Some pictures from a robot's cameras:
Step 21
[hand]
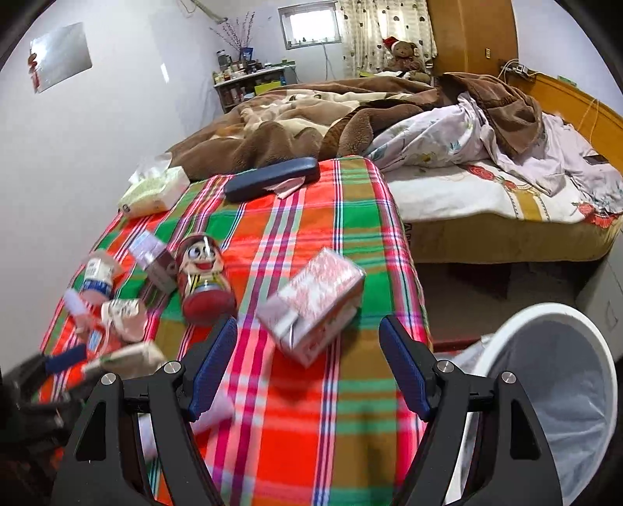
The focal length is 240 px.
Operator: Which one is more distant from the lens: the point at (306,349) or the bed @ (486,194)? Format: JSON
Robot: {"result": "bed @ (486,194)"}
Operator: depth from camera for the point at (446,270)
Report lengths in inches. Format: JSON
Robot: {"result_in": 29.2}
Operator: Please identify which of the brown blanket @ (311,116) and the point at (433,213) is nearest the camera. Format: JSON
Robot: {"result": "point at (433,213)"}
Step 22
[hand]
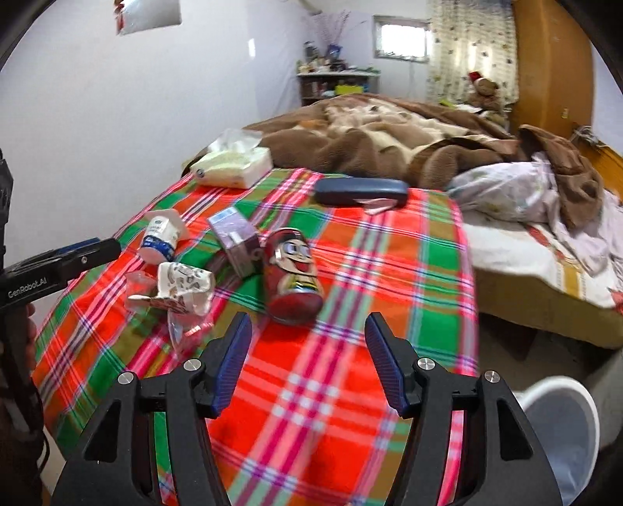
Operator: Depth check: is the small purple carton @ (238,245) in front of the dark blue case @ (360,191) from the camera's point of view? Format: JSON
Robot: {"result": true}
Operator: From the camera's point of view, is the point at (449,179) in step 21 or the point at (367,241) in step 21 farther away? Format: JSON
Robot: {"result": "point at (449,179) in step 21"}
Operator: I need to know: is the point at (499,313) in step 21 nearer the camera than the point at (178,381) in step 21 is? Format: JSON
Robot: {"result": false}
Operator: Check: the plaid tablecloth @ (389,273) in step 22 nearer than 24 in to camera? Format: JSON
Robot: {"result": true}
